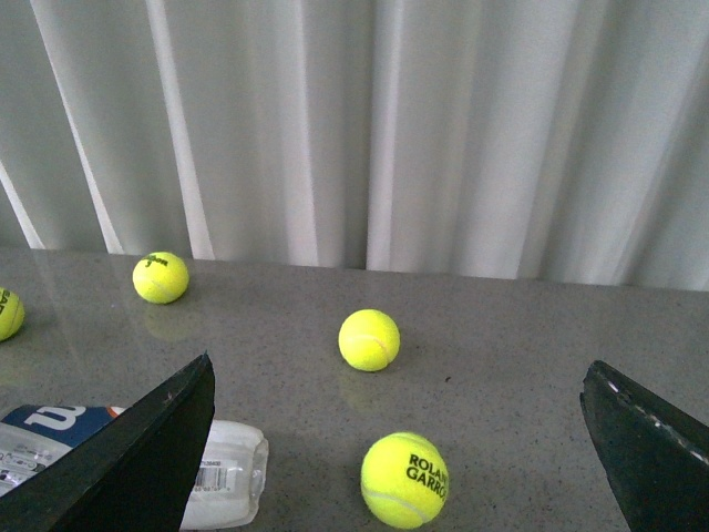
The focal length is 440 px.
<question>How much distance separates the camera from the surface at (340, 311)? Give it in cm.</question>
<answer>Maybe 59.5 cm.</answer>
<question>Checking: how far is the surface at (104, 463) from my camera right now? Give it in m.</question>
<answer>Looks like 0.066 m.</answer>
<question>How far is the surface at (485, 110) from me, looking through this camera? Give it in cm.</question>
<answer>56.7 cm.</answer>
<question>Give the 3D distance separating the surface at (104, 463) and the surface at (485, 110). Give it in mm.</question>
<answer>I get 591 mm.</answer>
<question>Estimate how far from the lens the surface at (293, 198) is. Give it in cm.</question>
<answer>Somewhere near 64.8 cm.</answer>
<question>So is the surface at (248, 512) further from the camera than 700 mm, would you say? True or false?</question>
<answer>false</answer>
